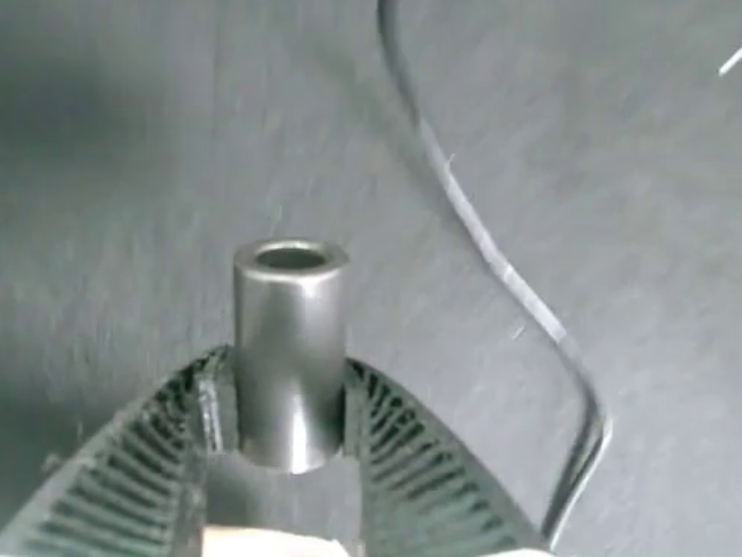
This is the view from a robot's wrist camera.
From where this photo was taken, how far away is the dark sleeve? Round it.
Around 4 in
